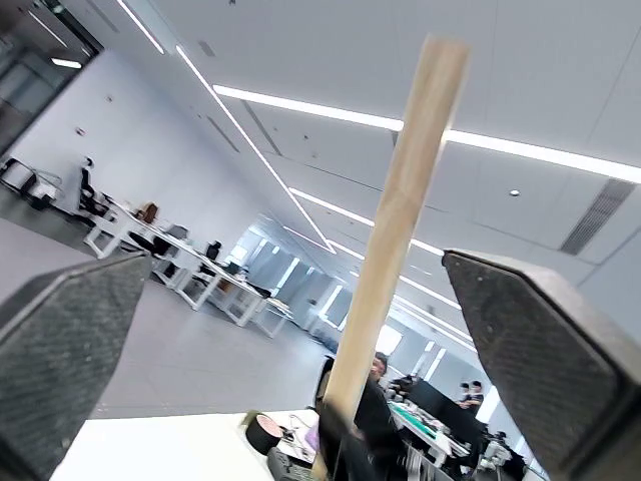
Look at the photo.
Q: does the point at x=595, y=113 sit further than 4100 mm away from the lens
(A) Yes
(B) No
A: (B)
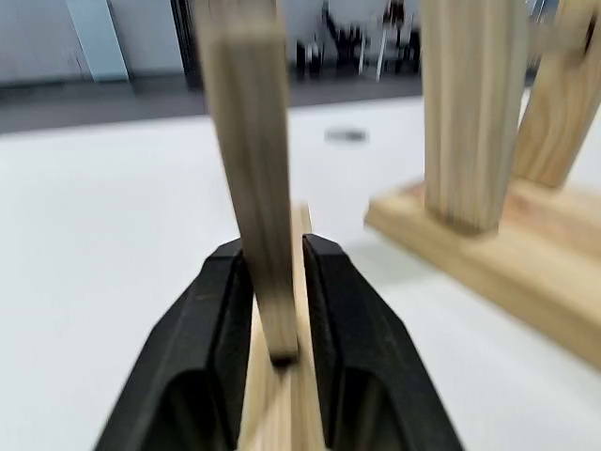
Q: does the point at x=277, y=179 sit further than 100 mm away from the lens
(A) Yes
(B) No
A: (B)
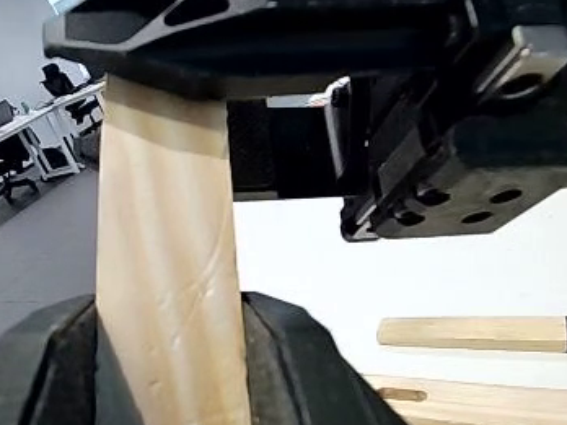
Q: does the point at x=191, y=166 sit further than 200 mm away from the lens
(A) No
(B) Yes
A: (A)
